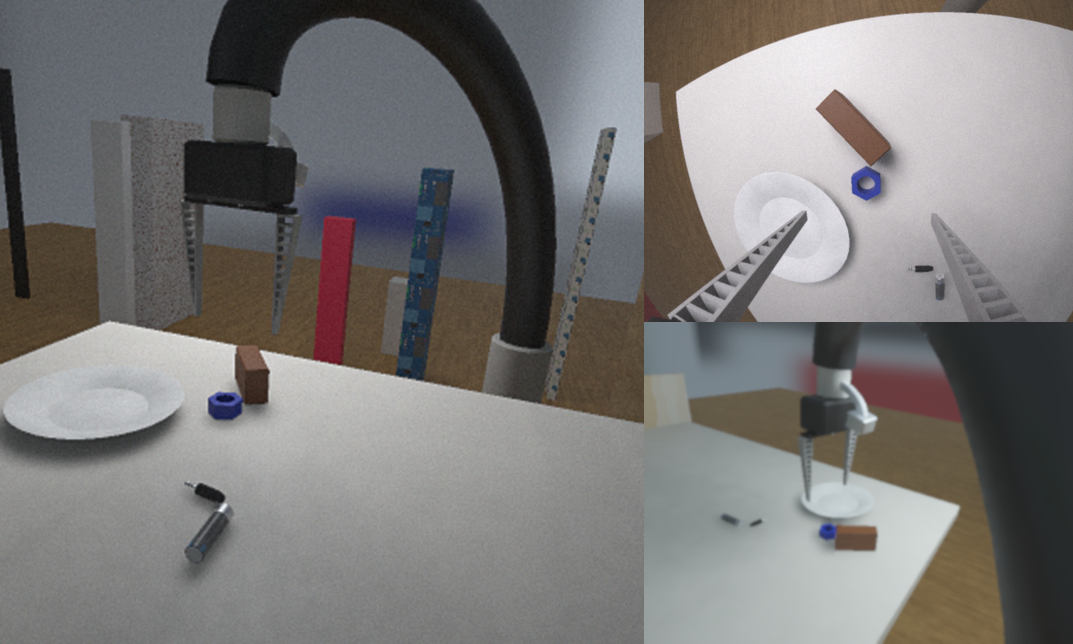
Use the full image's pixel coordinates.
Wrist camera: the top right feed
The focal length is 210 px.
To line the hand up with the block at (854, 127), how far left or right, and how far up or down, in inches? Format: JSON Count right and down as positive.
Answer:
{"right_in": -0.7, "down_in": -2.5}
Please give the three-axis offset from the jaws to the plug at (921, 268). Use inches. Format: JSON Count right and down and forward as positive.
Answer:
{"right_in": 2.6, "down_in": 4.9, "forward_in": 3.7}
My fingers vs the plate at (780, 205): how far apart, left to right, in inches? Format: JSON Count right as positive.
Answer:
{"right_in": -4.8}
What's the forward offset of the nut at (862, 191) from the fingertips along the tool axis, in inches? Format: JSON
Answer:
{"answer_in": 3.6}
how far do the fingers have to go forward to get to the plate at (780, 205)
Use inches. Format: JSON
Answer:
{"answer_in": 3.8}
